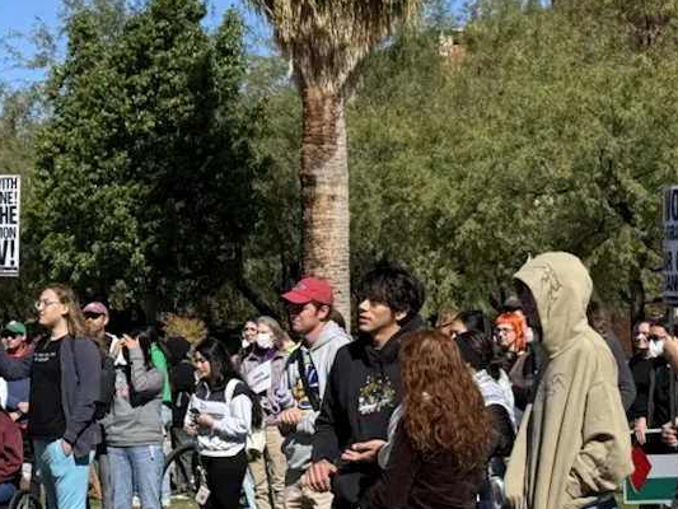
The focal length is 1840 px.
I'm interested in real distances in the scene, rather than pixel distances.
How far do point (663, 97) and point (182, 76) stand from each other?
35.8 ft

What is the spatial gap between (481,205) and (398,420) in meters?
25.0

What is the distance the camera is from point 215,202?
3806 cm

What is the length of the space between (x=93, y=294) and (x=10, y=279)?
6018mm

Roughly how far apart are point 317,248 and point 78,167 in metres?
15.6

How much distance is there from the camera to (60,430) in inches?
470

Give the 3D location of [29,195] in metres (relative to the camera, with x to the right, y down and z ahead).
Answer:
(-7.02, -1.34, 41.53)

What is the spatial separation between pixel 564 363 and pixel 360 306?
4.14 ft

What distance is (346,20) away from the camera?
23815 mm

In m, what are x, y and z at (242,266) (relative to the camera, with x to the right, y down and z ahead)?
(-2.08, 0.26, 39.37)

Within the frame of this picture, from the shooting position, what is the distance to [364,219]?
38587mm

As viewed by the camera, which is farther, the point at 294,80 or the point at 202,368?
the point at 294,80

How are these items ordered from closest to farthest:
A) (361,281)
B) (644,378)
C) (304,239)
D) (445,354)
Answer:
(445,354) < (361,281) < (644,378) < (304,239)

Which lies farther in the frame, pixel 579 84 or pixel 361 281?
pixel 579 84

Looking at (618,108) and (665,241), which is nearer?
(665,241)

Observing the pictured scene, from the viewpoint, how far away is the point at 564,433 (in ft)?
23.8

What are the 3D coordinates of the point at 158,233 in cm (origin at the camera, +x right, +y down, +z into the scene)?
(-369, -43, 3747)

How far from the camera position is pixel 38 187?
39825 millimetres

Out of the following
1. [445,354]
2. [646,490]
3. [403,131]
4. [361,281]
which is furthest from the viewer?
[403,131]

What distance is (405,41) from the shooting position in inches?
1750

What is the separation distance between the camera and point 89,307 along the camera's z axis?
1495 cm

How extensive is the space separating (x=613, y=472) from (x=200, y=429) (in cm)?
636

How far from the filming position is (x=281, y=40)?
2398cm
